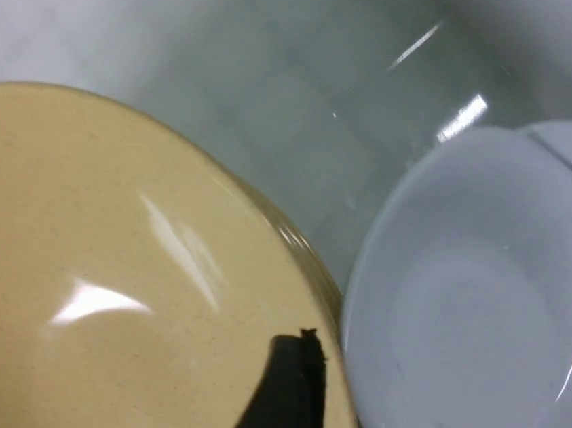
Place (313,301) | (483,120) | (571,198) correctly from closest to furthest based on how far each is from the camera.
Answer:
(313,301)
(571,198)
(483,120)

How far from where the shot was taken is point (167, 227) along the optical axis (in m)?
0.22

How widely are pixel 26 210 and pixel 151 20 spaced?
0.17 m

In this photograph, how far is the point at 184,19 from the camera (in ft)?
1.15

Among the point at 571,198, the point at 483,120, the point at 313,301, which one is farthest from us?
the point at 483,120

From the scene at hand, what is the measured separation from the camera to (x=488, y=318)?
251mm

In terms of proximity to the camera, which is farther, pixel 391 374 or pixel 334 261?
pixel 334 261

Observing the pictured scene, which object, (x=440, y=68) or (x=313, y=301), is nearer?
(x=313, y=301)

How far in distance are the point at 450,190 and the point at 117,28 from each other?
9.06 inches

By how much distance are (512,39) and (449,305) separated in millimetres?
116

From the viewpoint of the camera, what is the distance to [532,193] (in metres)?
0.23

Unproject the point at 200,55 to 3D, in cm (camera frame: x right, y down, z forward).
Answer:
(-4.8, -8.9, 34.6)

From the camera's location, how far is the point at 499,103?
0.982ft

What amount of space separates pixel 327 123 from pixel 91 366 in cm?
16.8

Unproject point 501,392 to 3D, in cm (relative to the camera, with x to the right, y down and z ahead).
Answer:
(8.5, 7.1, 24.9)

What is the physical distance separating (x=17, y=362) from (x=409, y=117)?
21.8 cm

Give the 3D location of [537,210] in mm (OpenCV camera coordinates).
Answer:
(93, -1, 235)

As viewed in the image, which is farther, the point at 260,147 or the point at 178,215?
the point at 260,147

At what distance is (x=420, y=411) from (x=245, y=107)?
0.18m

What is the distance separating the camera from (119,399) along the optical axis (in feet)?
0.85

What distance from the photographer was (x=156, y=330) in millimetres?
255

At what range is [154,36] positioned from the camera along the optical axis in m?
0.35

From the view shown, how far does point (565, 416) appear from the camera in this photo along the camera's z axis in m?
0.24
